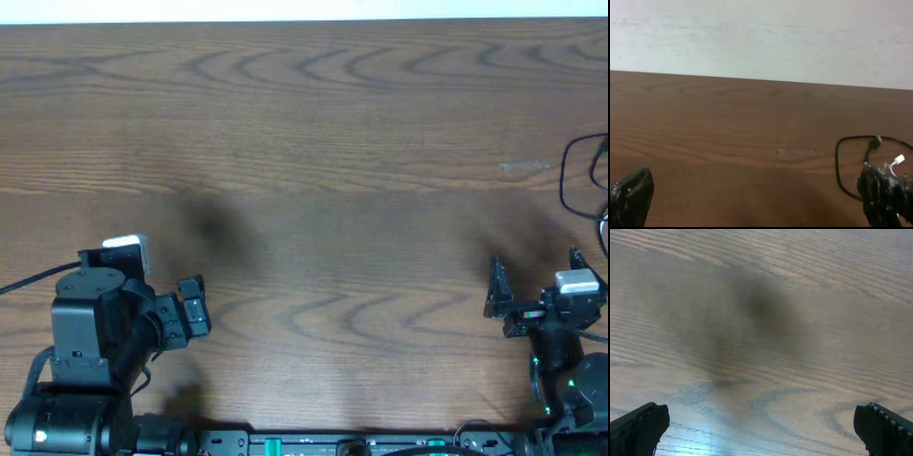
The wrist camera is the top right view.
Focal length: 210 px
The white plug seen at 898,160 lies roughly 353 millimetres from the fingertips.
